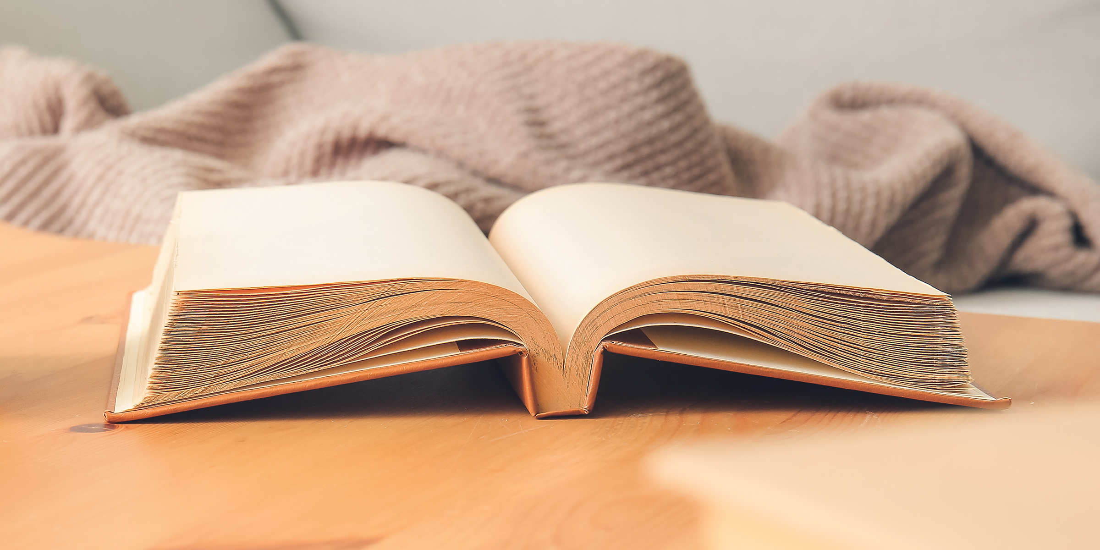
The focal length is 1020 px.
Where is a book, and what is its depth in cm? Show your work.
Location: (521, 294)
Endpoints: (139, 294), (950, 300)
Apparent size = sqrt((950 - 139)**2 + (300 - 294)**2) = 811 px
Actual size ~ 28.0 cm
Depth = focal length * actual size / apparent size = 1020 * 28.0 / 811 = 35.2 cm
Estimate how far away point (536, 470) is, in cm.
31.8
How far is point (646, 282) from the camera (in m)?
0.34
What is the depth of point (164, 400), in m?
0.33
